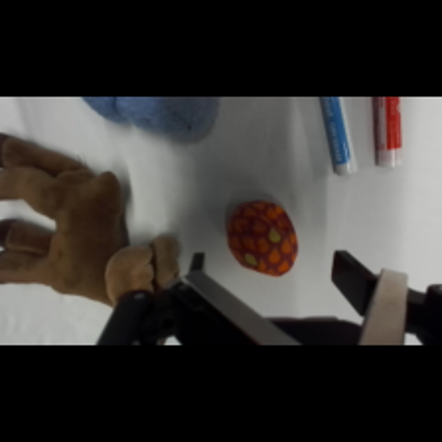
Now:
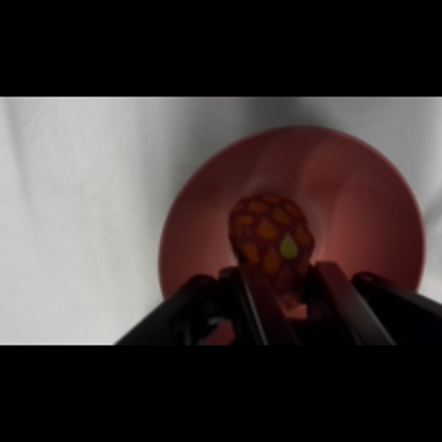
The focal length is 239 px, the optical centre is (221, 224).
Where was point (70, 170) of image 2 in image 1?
out of view
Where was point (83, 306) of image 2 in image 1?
out of view
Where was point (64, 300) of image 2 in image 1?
out of view
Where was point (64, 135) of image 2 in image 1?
out of view
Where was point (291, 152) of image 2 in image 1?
out of view
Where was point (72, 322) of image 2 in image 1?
out of view
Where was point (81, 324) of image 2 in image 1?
out of view
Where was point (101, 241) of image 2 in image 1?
out of view
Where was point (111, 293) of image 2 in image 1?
out of view
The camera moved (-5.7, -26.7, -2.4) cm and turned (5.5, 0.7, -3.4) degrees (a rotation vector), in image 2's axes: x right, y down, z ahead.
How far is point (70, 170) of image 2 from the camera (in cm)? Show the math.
In image 1: out of view, so can't triangulate
Estimated depth ≈ 19.8 cm
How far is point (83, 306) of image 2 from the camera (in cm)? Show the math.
In image 1: out of view, so can't triangulate
Estimated depth ≈ 22.0 cm
